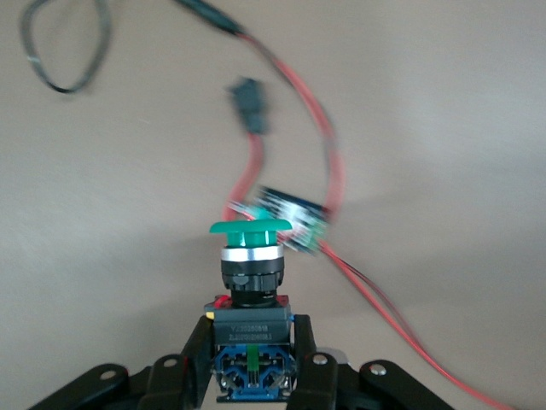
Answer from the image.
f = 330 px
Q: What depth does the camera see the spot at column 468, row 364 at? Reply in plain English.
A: 23.3 centimeters or so.
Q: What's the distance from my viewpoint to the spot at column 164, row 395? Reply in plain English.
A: 9.1 centimeters, roughly.
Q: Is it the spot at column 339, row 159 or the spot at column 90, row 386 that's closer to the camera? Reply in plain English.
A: Going with the spot at column 90, row 386.
